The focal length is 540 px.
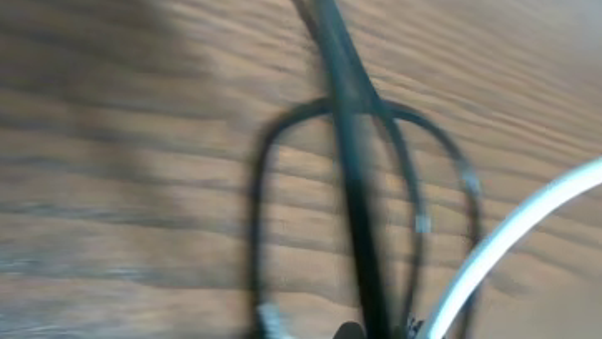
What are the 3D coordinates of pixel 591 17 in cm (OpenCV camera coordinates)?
(20.0, -10.6, 34.5)

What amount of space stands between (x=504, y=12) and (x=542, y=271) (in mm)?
149

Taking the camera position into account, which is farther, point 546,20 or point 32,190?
point 546,20

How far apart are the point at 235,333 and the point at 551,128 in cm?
22.7

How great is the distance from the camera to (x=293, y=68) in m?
0.189

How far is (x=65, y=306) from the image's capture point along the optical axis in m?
0.145

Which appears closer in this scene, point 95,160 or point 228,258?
point 95,160

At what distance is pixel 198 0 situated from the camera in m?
0.168

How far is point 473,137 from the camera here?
0.254 m

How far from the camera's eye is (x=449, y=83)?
24.3cm

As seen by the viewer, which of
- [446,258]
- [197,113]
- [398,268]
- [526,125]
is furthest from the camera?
[526,125]

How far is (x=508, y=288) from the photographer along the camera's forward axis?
271mm

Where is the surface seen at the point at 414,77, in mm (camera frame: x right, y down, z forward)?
(49, -40, 228)

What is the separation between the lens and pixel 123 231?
0.154m

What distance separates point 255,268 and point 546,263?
197 millimetres

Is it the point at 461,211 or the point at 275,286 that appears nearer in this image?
the point at 275,286

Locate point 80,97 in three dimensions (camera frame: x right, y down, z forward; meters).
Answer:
(-0.055, -0.019, 0.148)

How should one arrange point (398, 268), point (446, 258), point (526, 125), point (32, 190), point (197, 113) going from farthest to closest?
point (526, 125) → point (446, 258) → point (398, 268) → point (197, 113) → point (32, 190)

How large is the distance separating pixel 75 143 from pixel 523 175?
224 millimetres

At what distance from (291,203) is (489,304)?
134 millimetres

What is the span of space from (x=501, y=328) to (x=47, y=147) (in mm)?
223

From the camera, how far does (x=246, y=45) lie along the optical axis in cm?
17.8

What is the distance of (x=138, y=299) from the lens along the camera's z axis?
0.512 feet
